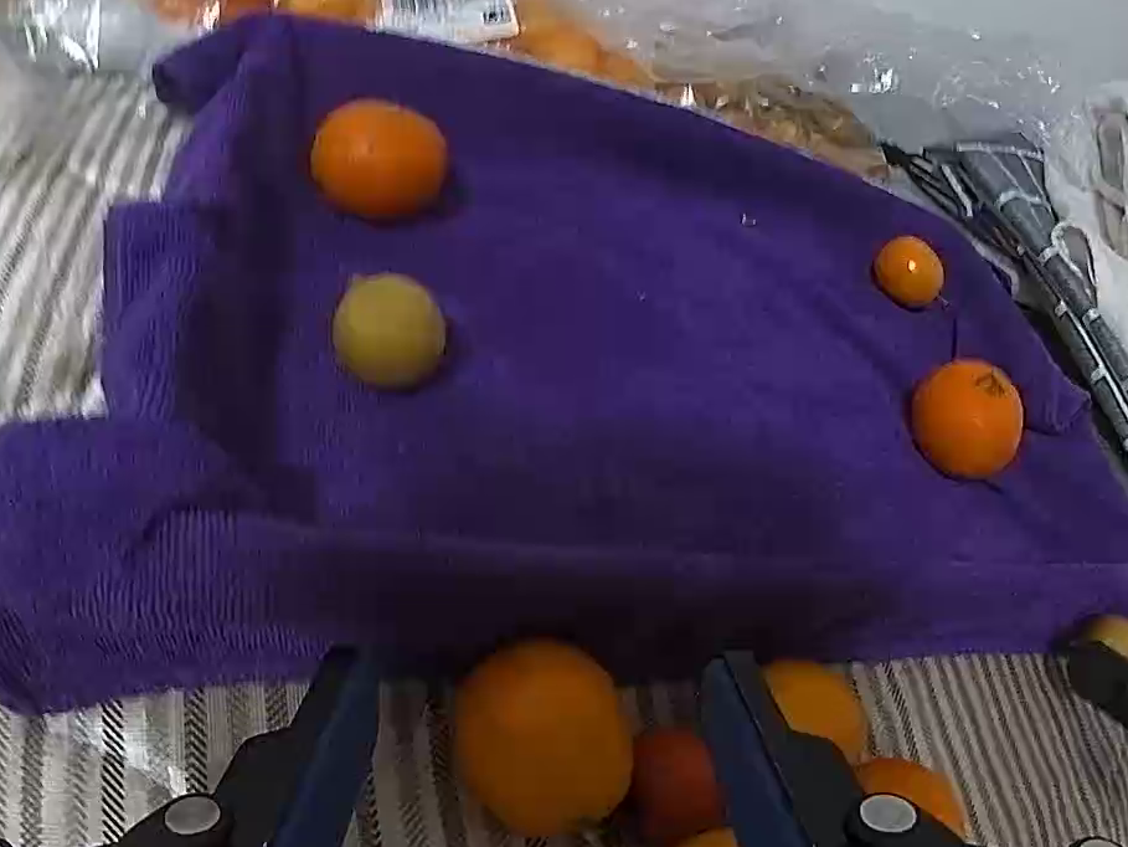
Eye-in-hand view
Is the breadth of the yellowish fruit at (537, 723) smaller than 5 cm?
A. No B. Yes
B

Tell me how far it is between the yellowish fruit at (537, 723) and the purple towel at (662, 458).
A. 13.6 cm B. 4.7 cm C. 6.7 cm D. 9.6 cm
D

